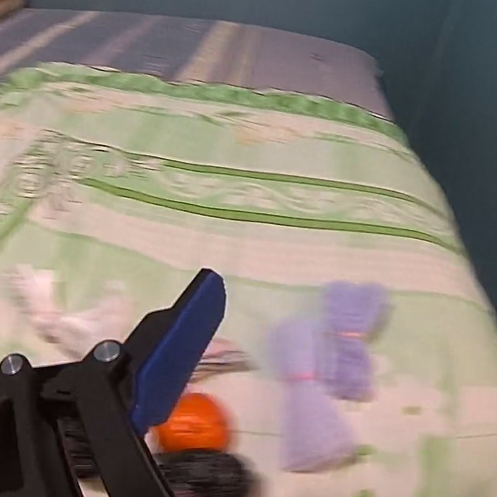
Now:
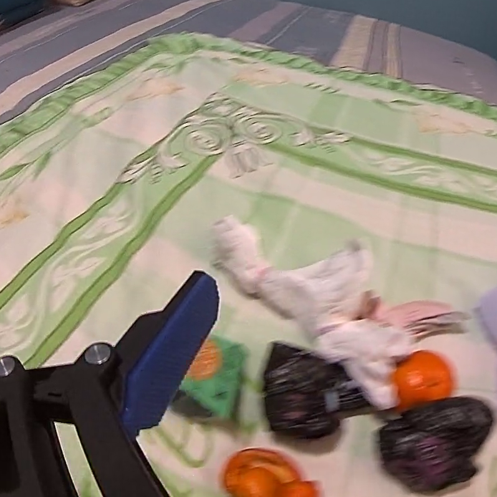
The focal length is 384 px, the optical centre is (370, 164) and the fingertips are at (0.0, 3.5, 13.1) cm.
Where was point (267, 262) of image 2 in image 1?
[58, 307]
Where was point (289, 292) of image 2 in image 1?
[72, 335]
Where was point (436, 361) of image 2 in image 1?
[207, 404]
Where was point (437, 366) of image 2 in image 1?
[205, 411]
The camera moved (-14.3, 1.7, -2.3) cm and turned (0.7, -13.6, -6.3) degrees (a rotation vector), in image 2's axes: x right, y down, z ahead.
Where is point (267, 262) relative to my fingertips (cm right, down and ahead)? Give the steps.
Match in image 1: (58, 307)
Lens distortion: too large to triangulate
Depth by eye ≈ 33.4 cm
Right of the camera ≈ -9.4 cm
Down from the camera ≈ 9.0 cm
From the fingertips = (right, down, depth) − fingertips = (-9.4, 9.0, 33.4) − (0.0, 3.5, 13.1) = (-9.4, 5.5, 20.3) cm
Between the fingers? no
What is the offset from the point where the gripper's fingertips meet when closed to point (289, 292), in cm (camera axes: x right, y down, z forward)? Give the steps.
Match in image 1: (72, 335)
Lens distortion: too large to triangulate
Depth by eye ≈ 31.0 cm
Right of the camera ≈ -6.9 cm
Down from the camera ≈ 10.9 cm
From the fingertips = (right, down, depth) − fingertips = (-6.9, 10.9, 31.0) − (0.0, 3.5, 13.1) = (-6.9, 7.4, 17.9) cm
Between the fingers? no
